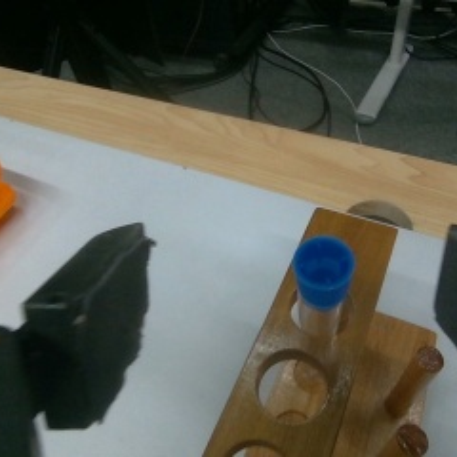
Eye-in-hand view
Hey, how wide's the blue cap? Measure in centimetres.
About 1.5 centimetres.
